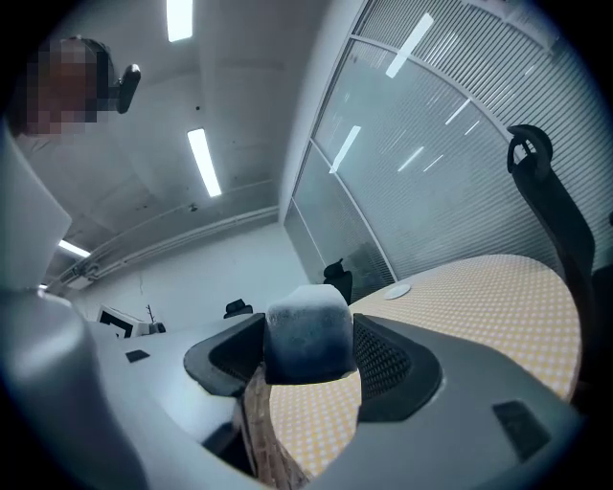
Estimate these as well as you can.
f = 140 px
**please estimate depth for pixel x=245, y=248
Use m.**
3.07 meters

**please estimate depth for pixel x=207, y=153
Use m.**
1.40 meters

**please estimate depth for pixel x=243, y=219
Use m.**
2.86 meters

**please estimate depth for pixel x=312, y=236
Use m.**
2.19 meters

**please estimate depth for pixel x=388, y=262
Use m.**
1.11 meters

